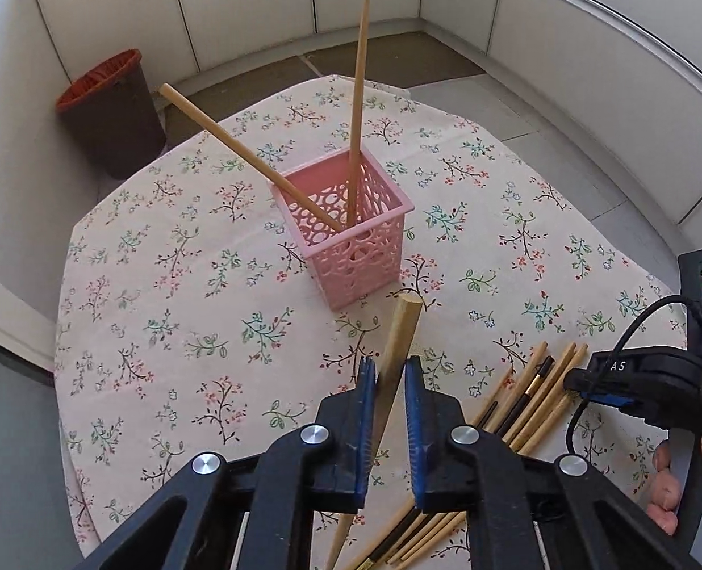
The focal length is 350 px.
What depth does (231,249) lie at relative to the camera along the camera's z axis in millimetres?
339

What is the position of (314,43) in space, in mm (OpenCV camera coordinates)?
(-153, -837, 1007)

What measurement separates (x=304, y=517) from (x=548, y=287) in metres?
0.308

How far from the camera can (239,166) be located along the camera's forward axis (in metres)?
0.385

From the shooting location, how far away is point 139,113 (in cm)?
70.3

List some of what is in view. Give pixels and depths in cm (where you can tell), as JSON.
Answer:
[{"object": "chopstick", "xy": [398, 342], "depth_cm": 11.3}, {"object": "pink basket", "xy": [358, 246]}]

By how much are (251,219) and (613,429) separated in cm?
40.5

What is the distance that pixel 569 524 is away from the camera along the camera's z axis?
45mm

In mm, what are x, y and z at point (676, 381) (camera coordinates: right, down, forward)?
(157, 49, 111)

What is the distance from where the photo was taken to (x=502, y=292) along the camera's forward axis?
11.55 inches

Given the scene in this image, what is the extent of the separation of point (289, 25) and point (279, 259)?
100.9cm

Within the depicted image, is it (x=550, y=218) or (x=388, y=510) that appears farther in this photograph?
(x=550, y=218)

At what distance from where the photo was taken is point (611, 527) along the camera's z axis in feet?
0.137

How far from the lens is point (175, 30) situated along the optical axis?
0.736m

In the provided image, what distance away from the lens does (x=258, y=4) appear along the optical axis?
0.786 metres

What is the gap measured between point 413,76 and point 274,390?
1004 mm

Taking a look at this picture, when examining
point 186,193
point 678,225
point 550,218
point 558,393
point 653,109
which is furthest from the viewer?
point 678,225

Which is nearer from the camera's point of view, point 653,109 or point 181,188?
point 181,188
